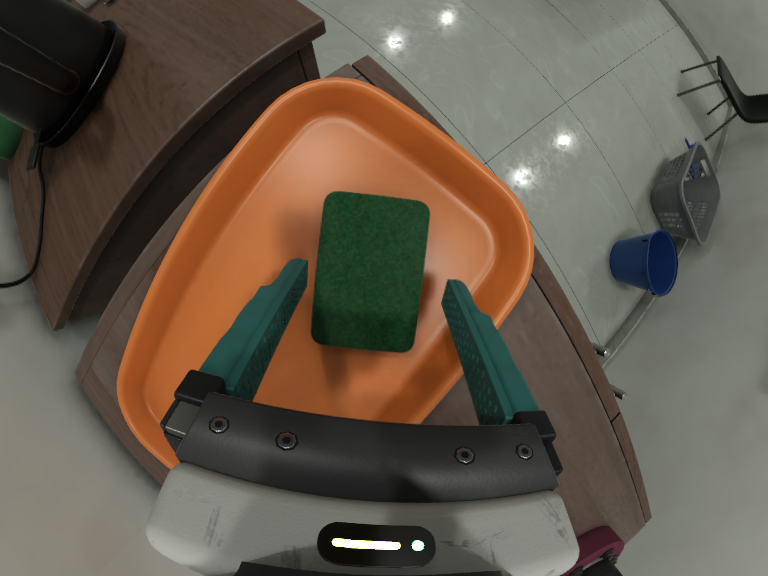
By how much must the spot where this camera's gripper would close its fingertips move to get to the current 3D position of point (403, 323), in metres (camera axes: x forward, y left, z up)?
(0.010, -0.016, -0.025)

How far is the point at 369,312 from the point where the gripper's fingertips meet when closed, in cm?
2.0

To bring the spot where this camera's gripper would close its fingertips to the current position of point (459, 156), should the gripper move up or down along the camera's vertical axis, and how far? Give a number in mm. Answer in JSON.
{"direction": "up", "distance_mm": 85}

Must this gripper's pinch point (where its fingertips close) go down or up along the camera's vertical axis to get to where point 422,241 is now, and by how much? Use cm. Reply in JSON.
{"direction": "up", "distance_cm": 2.5}

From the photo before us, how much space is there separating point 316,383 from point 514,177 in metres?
1.112

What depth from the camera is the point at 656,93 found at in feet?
3.362

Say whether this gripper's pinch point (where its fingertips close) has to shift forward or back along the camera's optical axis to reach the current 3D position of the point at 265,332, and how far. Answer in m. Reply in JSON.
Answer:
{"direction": "back", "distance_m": 0.069}

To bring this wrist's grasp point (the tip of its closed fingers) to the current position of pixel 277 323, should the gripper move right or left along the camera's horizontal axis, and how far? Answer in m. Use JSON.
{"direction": "left", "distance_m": 0.038}

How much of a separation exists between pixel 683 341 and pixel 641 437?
456 mm

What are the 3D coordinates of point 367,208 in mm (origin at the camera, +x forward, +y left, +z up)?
(171, 10, 47)

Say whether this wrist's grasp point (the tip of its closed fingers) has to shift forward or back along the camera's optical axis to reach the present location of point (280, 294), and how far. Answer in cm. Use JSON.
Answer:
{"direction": "back", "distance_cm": 4.5}

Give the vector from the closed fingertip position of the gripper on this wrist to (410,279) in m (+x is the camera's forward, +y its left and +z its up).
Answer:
(0.008, -0.020, 0.002)

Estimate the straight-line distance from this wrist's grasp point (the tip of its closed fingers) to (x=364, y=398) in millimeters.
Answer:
101

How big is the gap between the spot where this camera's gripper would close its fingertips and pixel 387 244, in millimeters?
24

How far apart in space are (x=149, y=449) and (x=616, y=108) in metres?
2.017

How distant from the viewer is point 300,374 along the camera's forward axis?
0.691 feet

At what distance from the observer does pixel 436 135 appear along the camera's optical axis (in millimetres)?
177

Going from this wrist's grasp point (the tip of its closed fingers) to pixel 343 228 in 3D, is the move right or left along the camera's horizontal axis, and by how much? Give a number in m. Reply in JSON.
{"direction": "left", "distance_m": 0.020}

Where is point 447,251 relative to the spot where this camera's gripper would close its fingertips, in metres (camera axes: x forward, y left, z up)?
(0.041, -0.050, 0.023)

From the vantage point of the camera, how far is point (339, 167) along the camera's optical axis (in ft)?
0.650
